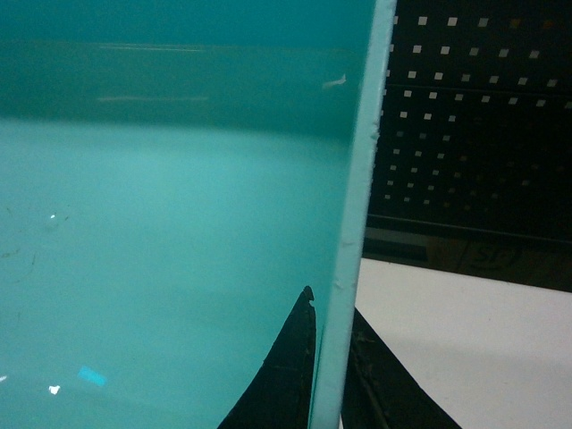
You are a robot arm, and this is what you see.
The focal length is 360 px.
Between the point at 529,413 and the pegboard seen at 483,107, the greater distance from the camera belongs to the pegboard seen at 483,107.
Between the point at 171,147 and the point at 534,198, the greater distance from the camera belongs to the point at 534,198.
Between the point at 521,29 and the point at 130,301, the greater distance from the camera belongs to the point at 521,29.
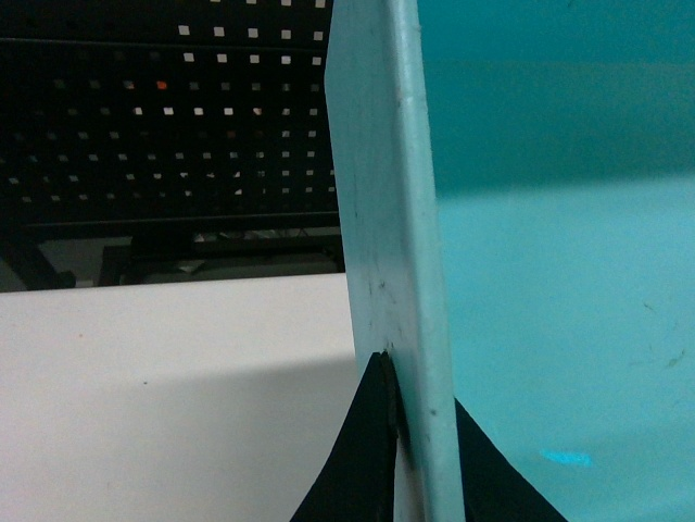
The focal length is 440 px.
Between the point at 386,327 and the black pegboard seen at 163,110, the greater distance from the camera belongs to the black pegboard seen at 163,110.
Between the point at 543,137 and the point at 146,365, the greater distance from the camera belongs to the point at 146,365.
Between the point at 223,474 and the point at 396,394, the greater distance from the camera belongs to the point at 223,474.
